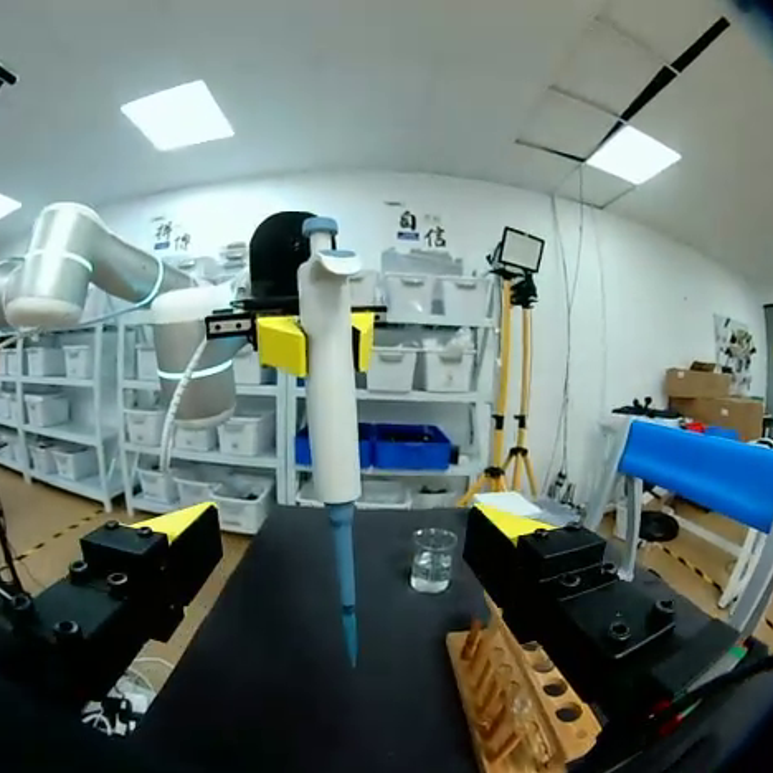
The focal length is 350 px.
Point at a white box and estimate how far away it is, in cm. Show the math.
Location: (392, 372)
Opposite edges: (390, 390), (393, 347)
Size in the image = √((393 − 390)² + (390 − 347)²) = 43 px
Physical size ≈ 22.6 cm
Depth = focal length × physical size / size in the image = 350 × 22.6 / 43 = 184.0 cm
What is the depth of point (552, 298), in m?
2.305
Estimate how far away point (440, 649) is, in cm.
30.8
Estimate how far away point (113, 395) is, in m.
2.381
